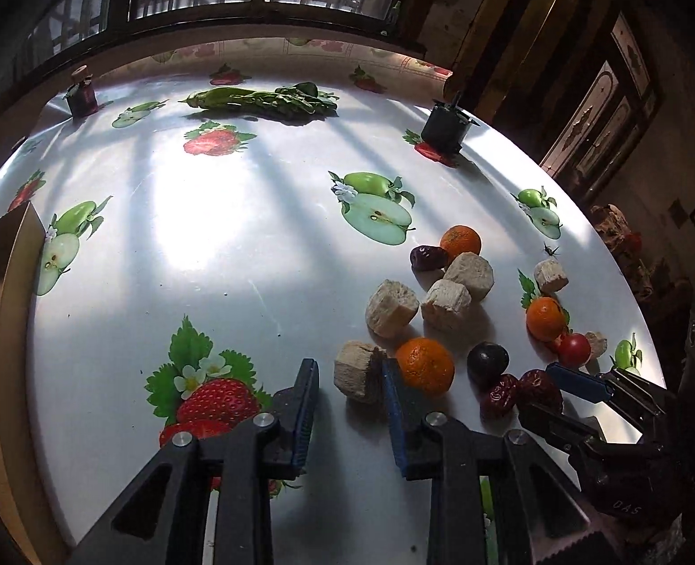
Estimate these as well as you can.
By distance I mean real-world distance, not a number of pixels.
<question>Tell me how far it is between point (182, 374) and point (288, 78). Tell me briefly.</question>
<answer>My estimate is 50.0 cm.</answer>
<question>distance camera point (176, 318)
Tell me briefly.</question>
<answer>It's roughly 12.5 cm from the lens.</answer>
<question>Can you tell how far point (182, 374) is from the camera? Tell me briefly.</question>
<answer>That's 11.1 cm.</answer>
